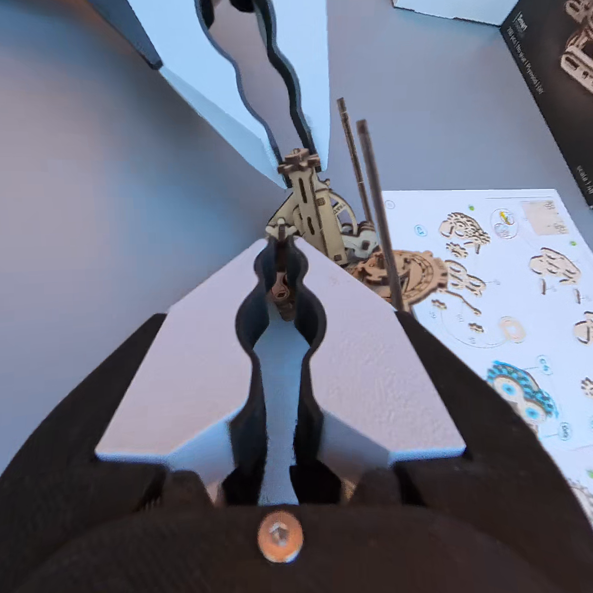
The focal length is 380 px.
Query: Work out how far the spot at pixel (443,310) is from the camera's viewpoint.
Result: 20.2 centimetres
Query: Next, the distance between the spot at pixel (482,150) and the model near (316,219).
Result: 17.4 centimetres
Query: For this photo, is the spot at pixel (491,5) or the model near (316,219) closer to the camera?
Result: the model near (316,219)
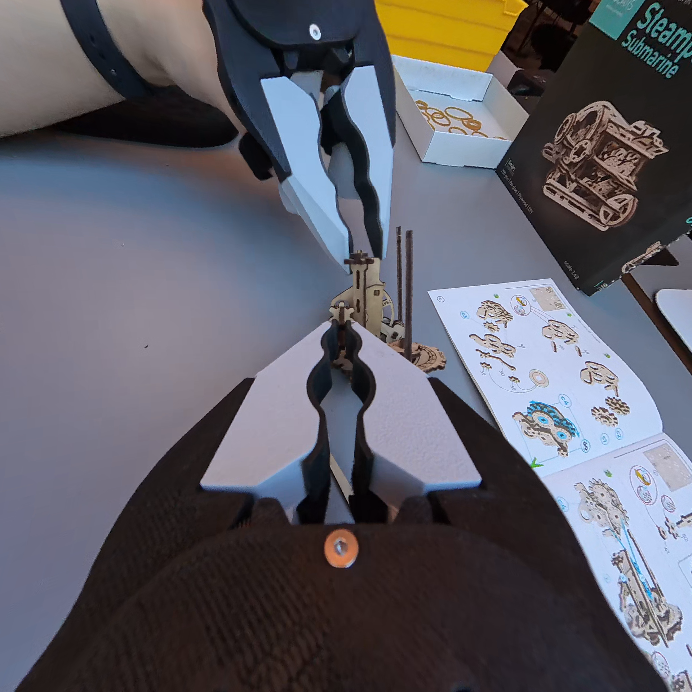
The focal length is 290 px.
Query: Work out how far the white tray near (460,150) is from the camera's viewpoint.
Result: 33.5 centimetres
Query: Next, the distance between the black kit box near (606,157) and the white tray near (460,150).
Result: 14.1 centimetres
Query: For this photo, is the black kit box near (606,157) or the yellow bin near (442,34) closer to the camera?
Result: the black kit box
